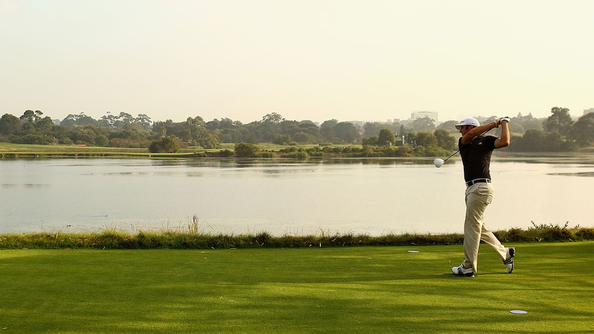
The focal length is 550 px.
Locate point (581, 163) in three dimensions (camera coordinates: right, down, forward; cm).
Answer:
(3409, -41, 6575)

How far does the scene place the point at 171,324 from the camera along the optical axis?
4.34m

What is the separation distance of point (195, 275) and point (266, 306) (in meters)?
1.72

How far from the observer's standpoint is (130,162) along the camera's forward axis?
3076 inches

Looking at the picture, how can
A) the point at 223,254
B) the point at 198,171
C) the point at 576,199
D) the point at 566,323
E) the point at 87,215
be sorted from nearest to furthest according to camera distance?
the point at 566,323 < the point at 223,254 < the point at 87,215 < the point at 576,199 < the point at 198,171

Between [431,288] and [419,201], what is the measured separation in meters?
21.5

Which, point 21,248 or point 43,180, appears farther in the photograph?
point 43,180

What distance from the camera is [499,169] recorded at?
182ft

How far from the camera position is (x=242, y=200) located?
26.8 m

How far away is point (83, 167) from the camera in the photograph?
196 ft

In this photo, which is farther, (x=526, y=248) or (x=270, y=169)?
(x=270, y=169)

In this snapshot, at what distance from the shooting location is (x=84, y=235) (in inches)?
380

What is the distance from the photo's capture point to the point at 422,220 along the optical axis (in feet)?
64.8

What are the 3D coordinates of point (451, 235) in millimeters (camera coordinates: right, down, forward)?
(2764, 1231, 9820)

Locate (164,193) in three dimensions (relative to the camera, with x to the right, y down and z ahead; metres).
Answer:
(-7.47, 1.47, 30.95)

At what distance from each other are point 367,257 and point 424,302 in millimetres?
2771

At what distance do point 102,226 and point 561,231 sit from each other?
44.9 ft

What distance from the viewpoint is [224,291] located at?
5.42 m

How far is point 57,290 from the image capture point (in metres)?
5.45

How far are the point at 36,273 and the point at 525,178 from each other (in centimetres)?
4034

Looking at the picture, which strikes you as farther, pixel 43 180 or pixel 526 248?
pixel 43 180

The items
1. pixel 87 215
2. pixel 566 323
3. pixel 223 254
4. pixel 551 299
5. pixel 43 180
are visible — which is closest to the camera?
pixel 566 323

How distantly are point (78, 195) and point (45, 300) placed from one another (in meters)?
25.9
